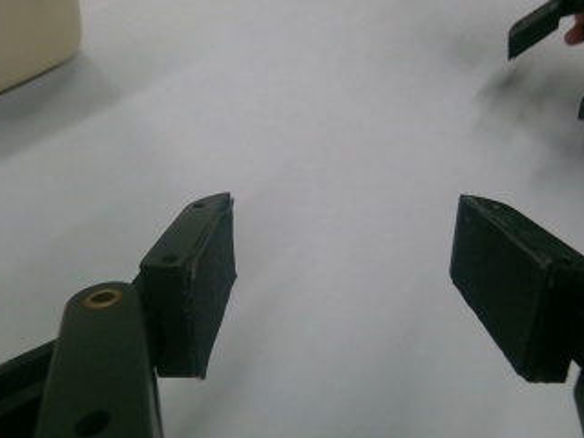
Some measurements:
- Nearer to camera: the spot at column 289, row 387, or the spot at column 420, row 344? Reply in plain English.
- The spot at column 289, row 387, by the look of it.
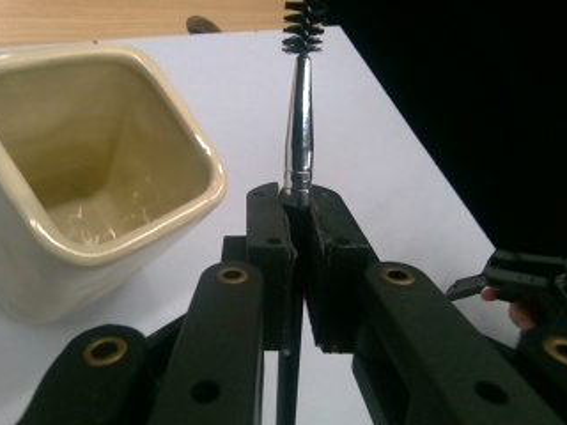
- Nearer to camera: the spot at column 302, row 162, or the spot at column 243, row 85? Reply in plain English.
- The spot at column 302, row 162, by the look of it.
